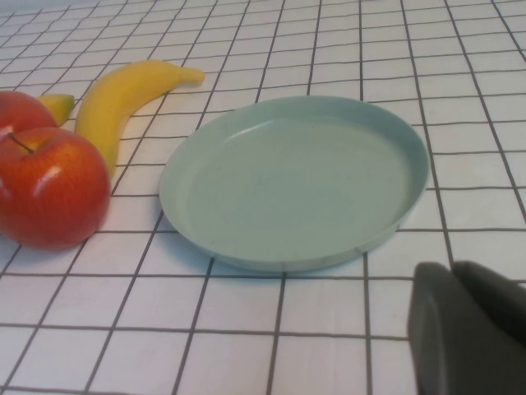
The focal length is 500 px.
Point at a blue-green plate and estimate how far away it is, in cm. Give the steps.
Position in the image: (295, 176)
Opposite edges: (160, 194), (428, 175)
Apparent span = √((428 - 160)² + (194 - 175)²) = 269 px
True span ≈ 18.6 cm
Depth = focal length × true span / apparent span = 500 × 18.6 / 269 = 34.6 cm
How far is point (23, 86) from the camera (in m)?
0.580
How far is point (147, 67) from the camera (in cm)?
47.8
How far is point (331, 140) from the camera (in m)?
0.403
